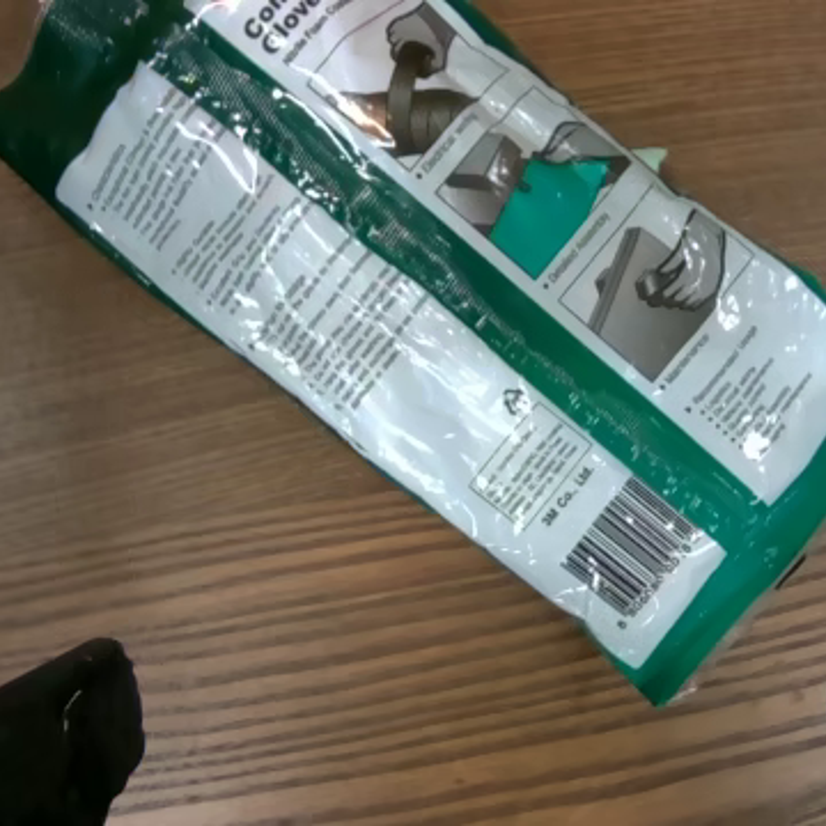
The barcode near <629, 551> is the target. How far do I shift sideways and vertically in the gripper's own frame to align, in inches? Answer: right: 1.6, down: 2.7
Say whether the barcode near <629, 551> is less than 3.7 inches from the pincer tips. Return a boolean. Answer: false
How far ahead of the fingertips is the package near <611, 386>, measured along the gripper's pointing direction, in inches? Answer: 5.3
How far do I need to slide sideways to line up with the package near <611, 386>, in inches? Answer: right: 1.4
